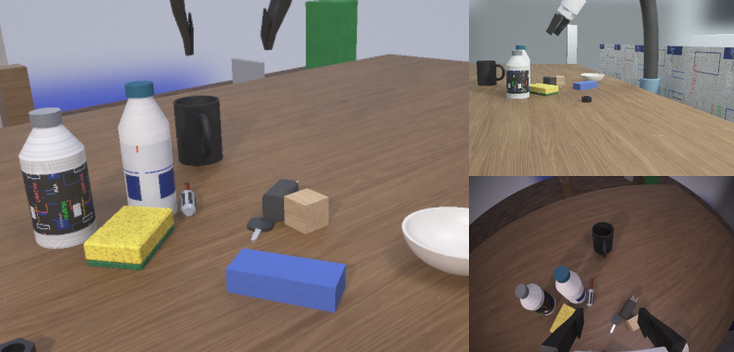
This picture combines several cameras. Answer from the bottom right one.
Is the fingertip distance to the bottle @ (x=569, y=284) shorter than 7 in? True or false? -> true
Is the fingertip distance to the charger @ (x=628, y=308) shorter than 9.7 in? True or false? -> true
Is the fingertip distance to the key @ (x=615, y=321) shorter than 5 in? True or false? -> false
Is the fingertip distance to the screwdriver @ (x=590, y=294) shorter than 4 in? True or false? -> false
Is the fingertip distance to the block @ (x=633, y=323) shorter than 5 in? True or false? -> false
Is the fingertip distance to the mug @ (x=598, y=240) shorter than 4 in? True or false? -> false
